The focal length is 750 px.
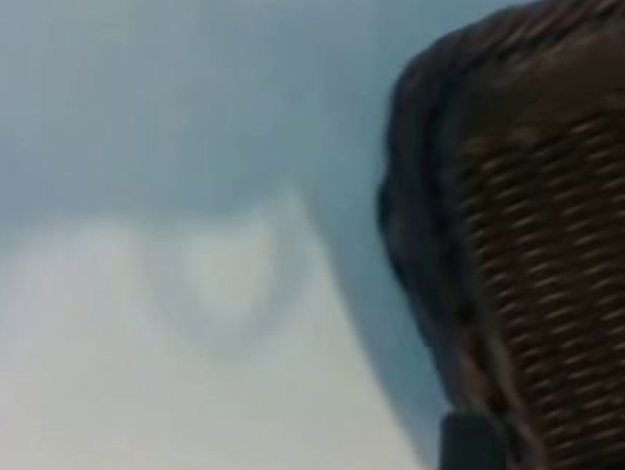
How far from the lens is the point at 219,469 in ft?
0.809

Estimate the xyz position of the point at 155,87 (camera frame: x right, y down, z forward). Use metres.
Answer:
(-0.051, -0.048, 0.248)

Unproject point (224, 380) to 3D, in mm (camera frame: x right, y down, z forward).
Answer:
(-29, 48, 250)

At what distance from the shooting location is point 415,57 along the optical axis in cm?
28.0

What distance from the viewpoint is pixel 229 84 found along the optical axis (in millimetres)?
256

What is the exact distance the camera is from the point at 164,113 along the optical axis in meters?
0.248

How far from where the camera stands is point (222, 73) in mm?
256

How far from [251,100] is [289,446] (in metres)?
0.117

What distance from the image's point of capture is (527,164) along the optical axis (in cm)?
29.7

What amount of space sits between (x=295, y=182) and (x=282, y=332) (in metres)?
0.051

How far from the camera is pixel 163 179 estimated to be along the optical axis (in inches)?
9.66

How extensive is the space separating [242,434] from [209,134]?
0.100 m

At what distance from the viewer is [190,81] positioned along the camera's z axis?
252 millimetres

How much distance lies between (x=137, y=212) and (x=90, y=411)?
2.46 inches

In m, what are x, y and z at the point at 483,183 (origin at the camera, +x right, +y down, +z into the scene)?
(0.067, -0.020, 0.290)

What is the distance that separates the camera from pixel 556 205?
29.9 cm

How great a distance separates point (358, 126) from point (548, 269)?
0.098 m
